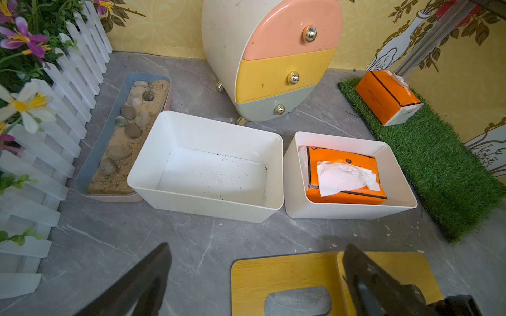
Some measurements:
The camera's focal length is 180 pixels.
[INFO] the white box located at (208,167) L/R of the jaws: Left.
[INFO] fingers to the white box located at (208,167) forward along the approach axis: 9.7 inches.
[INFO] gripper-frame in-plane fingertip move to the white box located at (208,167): Left by 3.7 inches, then down by 3.9 inches.
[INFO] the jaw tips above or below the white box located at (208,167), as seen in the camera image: Below.
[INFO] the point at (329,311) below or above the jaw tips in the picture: Below.
